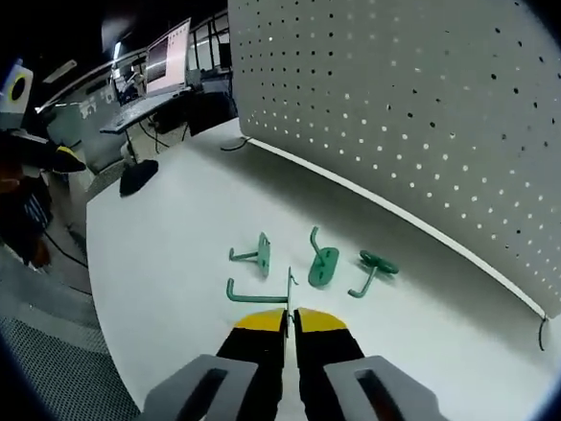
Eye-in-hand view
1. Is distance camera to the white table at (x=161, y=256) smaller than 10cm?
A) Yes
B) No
B)
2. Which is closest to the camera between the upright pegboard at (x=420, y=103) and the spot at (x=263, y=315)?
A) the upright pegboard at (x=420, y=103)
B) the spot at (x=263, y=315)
B)
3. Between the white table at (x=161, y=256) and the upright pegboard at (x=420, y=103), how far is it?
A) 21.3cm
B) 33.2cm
B)
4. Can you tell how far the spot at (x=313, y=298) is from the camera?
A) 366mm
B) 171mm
B)
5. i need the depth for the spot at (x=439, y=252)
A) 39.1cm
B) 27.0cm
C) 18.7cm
C)
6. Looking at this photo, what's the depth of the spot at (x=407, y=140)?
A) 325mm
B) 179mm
B)
